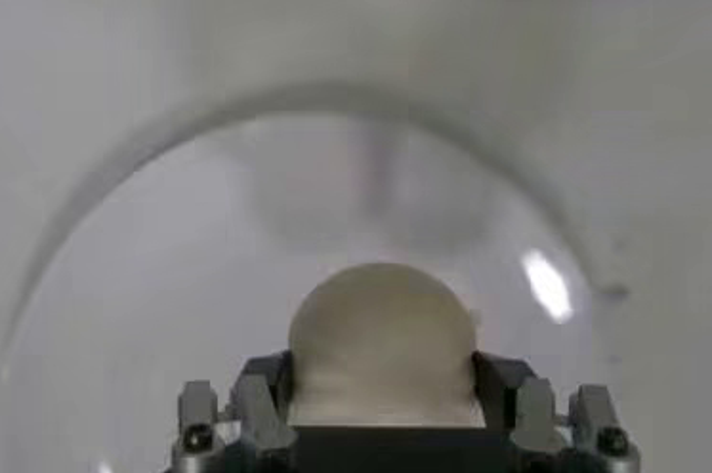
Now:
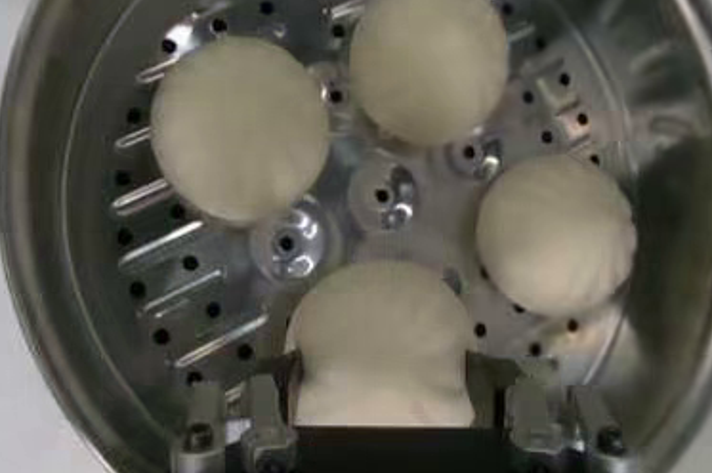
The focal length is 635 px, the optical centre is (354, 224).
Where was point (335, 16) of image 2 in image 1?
out of view
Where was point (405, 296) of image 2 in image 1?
moved
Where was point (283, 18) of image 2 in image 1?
out of view
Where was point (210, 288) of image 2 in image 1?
out of view
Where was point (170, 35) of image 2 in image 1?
out of view
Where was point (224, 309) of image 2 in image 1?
out of view
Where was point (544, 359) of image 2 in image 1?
out of view
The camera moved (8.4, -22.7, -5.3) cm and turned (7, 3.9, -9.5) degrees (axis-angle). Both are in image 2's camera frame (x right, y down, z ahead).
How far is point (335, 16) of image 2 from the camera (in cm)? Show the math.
In image 1: out of view, so can't triangulate
Depth: about 30.2 cm
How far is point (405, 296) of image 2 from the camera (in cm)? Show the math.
In image 1: it moved, so can't triangulate
Depth: about 24.7 cm
